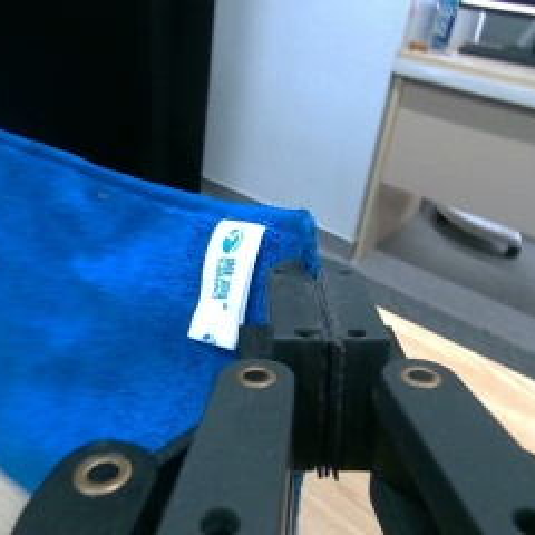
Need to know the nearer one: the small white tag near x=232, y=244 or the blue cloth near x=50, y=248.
The small white tag.
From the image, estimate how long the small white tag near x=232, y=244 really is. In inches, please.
Around 1.4 in.
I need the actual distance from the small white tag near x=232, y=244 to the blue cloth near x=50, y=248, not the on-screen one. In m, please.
Around 0.081 m.
